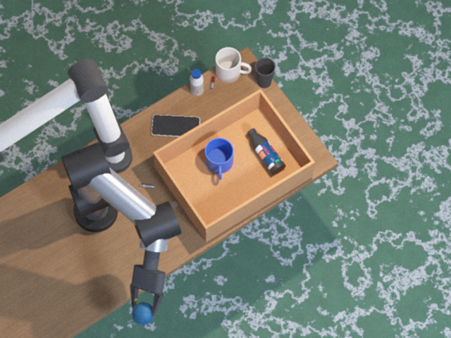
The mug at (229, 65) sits 4.40 m from the camera.
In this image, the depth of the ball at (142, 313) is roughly 3.88 m.
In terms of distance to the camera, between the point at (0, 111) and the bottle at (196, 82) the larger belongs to the point at (0, 111).
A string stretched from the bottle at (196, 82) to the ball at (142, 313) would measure 0.81 m.
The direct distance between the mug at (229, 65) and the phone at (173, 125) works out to 0.28 m.
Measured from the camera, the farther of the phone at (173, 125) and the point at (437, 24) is the point at (437, 24).
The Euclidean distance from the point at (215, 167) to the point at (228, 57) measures 0.40 m.
